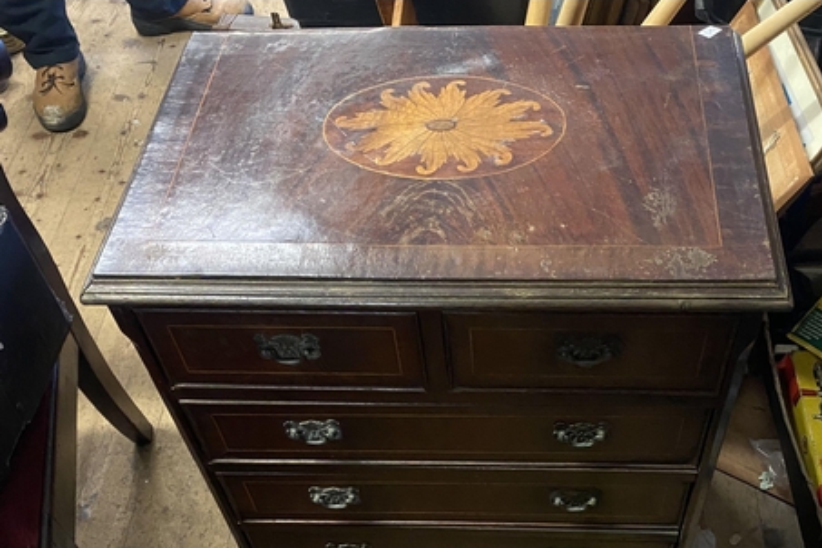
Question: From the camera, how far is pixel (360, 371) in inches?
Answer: 49.5 inches

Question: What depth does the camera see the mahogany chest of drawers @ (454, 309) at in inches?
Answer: 46.5 inches

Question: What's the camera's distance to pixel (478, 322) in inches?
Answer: 47.2 inches

